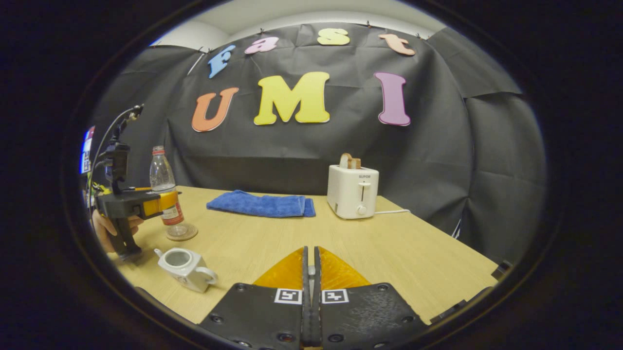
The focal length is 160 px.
- Where along the depth axis is the wooden table seen at 389,243, counting from the camera?
A: 6.9 cm
B: 14.8 cm
C: 66.9 cm
D: 31.4 cm
- D
- Along the optical axis, what's the offset from the coaster seen at 181,233 to the point at 396,207?
A: 118.5 cm
B: 45.9 cm
C: 73.8 cm
D: 28.6 cm
- D
- How much distance lies between the folded blue cloth seen at 260,205 and the point at 395,273, point to point?
A: 23.0 cm
B: 46.3 cm
- B
- Looking at this photo, what's the depth of the white toaster seen at 353,197?
A: 70.0 cm
B: 45.2 cm
- B
- For this image, is the point at 209,212 less than 20 cm away from the camera?
A: No
B: Yes
- A
- What's the depth to the point at 309,76?
A: 92.6 cm
B: 58.6 cm
- B
- Please verify whether the lens is less than 70 cm from the folded blue cloth seen at 260,205.
A: No
B: Yes
- B
